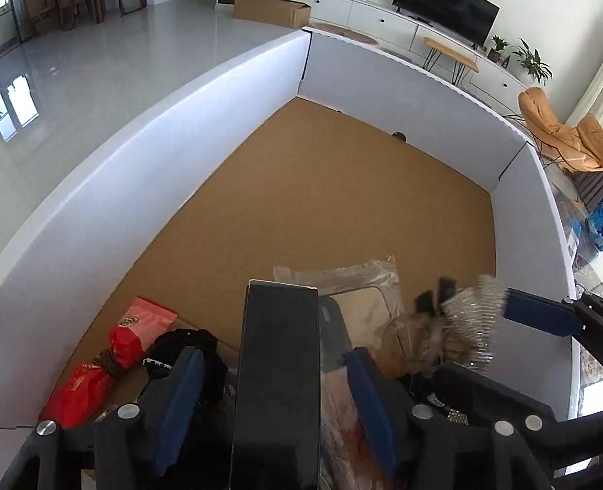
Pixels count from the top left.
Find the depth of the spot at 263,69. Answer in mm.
Around 245mm
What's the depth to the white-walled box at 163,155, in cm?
Around 17.5cm
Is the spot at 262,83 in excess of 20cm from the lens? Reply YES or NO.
YES
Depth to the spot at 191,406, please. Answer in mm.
Around 83mm
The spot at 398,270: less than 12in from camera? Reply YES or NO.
YES
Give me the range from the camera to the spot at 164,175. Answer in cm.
Around 18.8cm
